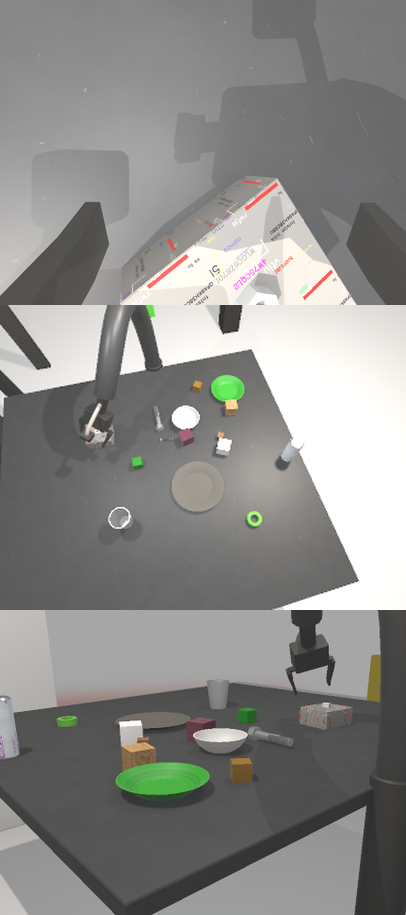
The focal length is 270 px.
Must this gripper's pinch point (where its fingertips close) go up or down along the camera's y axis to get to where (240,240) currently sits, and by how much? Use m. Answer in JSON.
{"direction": "down", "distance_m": 0.022}

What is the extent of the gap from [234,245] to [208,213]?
3.0cm

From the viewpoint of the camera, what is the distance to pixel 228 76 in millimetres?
204

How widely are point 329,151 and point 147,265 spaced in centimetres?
16.7

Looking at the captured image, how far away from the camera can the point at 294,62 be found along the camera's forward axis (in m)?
0.22

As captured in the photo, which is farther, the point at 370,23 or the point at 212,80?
the point at 370,23

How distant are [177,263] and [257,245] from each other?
0.146ft

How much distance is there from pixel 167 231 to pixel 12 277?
0.09 metres

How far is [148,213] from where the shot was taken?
0.18 m

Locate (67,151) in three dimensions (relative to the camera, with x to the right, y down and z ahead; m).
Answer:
(-0.086, -0.001, 0.172)

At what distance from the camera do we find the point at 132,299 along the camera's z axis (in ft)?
0.43

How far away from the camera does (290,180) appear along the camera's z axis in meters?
0.21

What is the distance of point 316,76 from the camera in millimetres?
224

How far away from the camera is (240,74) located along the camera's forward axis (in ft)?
0.68

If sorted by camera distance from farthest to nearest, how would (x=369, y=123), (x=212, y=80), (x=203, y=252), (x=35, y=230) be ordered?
1. (x=369, y=123)
2. (x=212, y=80)
3. (x=35, y=230)
4. (x=203, y=252)

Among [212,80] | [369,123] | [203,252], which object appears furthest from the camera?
[369,123]

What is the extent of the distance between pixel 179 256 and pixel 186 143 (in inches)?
3.16

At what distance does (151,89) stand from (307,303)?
0.17m

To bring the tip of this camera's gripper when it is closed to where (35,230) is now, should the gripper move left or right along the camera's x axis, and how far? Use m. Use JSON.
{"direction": "left", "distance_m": 0.111}

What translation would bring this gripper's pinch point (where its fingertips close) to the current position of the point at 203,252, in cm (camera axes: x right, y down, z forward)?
(-0.9, 2.6, 4.2)

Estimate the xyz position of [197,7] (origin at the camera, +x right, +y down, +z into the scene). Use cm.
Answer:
(-0.4, -10.7, 20.0)

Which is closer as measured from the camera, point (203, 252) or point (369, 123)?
point (203, 252)

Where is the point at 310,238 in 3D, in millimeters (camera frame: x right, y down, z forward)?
(63, 50, 159)

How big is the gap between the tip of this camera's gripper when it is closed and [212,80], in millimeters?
128

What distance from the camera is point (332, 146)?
0.23 m

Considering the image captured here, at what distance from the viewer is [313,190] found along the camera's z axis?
0.716ft
